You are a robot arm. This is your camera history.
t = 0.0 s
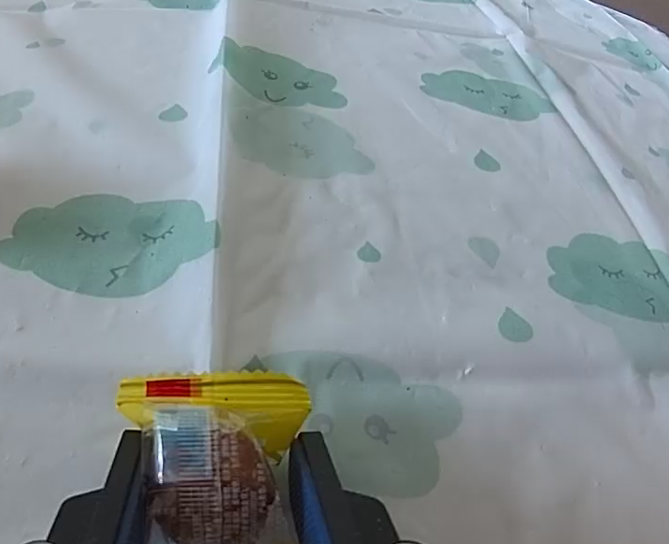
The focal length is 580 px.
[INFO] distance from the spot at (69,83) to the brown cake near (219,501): 8.2 inches
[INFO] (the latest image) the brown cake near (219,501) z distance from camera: 3.8 inches
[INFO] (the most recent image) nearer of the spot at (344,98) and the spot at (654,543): the spot at (654,543)
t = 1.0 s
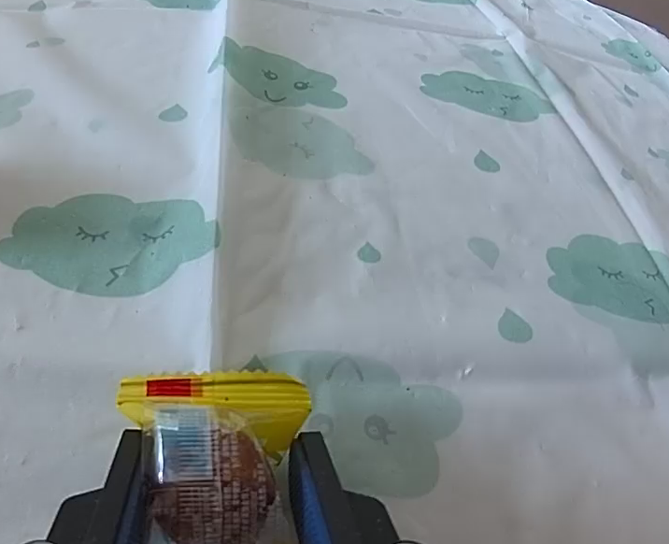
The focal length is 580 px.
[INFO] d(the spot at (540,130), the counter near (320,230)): 5.5 inches
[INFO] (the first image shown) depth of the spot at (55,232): 6.5 inches
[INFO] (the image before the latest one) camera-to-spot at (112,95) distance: 8.8 inches
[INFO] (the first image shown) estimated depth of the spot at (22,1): 11.5 inches
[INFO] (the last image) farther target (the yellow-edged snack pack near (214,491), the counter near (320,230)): the counter
